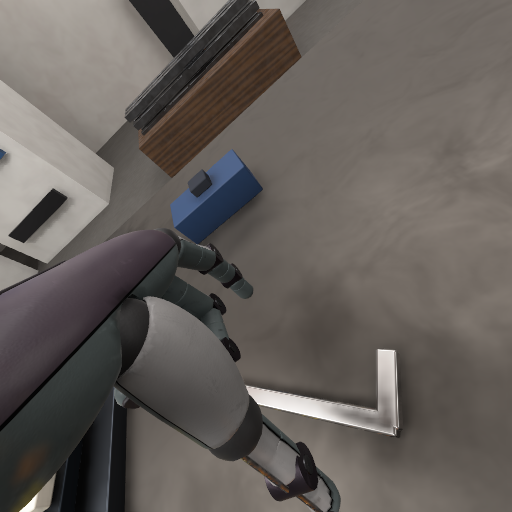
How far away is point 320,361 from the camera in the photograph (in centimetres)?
21.0

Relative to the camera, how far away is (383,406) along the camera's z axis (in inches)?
6.45

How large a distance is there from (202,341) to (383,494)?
0.15 m

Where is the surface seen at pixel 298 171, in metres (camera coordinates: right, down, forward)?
(0.053, -0.105, 0.341)

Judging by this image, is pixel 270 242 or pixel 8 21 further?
pixel 8 21

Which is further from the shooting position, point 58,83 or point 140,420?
point 58,83

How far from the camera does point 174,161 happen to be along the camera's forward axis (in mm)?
2634

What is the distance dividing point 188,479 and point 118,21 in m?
7.06

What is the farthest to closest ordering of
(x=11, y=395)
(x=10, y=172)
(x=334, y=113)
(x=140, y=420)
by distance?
(x=10, y=172) > (x=334, y=113) > (x=140, y=420) > (x=11, y=395)

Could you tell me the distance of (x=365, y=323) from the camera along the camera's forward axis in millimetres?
205

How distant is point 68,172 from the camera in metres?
3.42

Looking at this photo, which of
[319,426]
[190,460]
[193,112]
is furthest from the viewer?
[193,112]

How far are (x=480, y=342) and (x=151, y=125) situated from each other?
2.92 meters

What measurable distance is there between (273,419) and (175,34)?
21.783 ft

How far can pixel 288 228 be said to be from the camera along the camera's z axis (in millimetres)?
301

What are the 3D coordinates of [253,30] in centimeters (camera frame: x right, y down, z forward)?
(-2.0, -184.3, 225.3)

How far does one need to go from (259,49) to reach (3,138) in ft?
9.29

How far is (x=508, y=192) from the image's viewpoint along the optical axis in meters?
0.19

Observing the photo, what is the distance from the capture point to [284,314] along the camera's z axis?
0.25m

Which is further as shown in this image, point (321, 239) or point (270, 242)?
point (270, 242)

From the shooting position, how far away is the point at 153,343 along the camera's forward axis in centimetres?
7.6

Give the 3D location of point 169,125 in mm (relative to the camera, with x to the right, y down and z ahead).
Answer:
(-761, -1148, 2425)

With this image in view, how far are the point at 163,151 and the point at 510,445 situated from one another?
2808 mm
